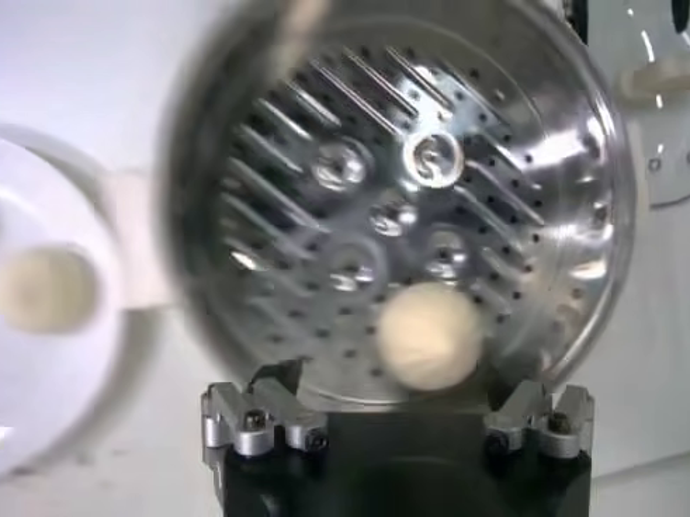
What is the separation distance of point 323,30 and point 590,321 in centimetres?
26.9

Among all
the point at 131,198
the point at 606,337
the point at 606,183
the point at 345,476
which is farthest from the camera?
the point at 606,337

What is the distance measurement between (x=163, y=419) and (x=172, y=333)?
0.086 meters

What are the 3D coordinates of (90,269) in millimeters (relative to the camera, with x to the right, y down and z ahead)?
(-237, 10, 446)

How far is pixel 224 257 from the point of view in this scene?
1.087 feet

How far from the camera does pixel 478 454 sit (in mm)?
139

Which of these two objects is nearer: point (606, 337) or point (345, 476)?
point (345, 476)

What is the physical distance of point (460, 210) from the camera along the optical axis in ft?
1.161

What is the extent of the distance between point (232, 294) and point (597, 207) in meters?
0.266

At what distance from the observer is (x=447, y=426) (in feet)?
0.512

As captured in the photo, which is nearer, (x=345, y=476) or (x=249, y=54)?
(x=345, y=476)

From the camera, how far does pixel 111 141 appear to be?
0.464 metres

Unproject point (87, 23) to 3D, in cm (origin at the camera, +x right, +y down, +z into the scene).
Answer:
(-24.7, -22.6, 46.1)

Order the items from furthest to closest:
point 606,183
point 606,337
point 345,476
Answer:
point 606,337
point 606,183
point 345,476

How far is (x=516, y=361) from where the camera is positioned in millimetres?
326

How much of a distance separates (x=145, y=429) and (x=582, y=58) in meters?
0.495

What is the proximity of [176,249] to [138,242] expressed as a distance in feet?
0.081

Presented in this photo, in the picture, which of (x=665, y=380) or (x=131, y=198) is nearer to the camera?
(x=131, y=198)

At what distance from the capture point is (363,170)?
344 mm

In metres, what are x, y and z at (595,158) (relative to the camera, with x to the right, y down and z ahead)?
(0.179, -0.072, 0.323)

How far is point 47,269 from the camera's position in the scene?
0.428m

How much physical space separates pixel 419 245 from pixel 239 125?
0.508 feet

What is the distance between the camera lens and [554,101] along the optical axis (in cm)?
34.0
